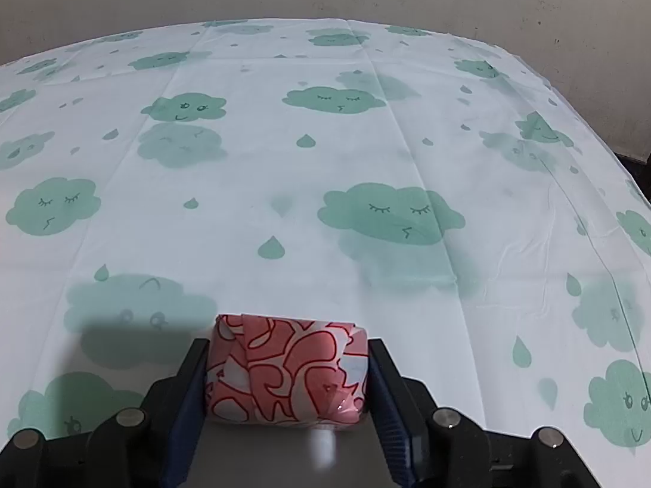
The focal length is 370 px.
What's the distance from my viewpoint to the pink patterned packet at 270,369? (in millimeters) 101
